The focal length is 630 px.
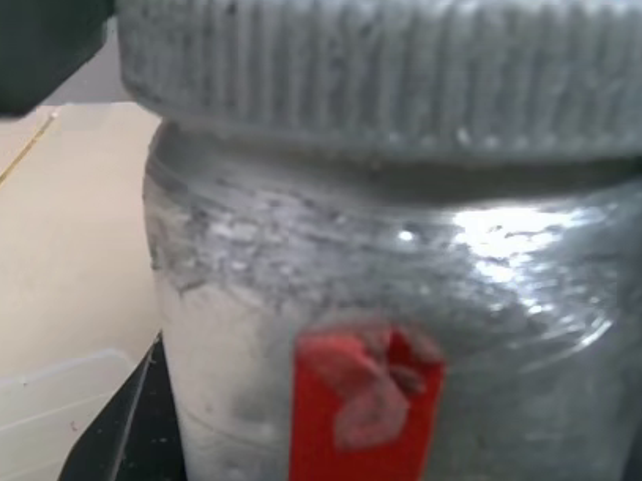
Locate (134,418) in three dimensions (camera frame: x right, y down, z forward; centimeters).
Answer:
(-2.0, 1.9, 6.5)

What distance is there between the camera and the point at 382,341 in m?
0.055

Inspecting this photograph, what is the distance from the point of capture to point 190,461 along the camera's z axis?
0.193 feet

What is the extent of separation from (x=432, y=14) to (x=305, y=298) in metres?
0.025

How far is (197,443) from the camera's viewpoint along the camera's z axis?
0.187ft

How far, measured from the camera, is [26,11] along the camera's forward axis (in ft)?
0.212

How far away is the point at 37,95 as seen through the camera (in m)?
0.069

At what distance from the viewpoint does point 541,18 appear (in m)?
0.047

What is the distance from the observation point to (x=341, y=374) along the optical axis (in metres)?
0.055

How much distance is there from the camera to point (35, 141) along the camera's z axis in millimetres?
514

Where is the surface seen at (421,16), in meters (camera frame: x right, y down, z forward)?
(0.007, -0.016, 0.047)

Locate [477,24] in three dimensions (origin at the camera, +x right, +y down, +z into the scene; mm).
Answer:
(11, -16, 47)

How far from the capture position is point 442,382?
54 millimetres
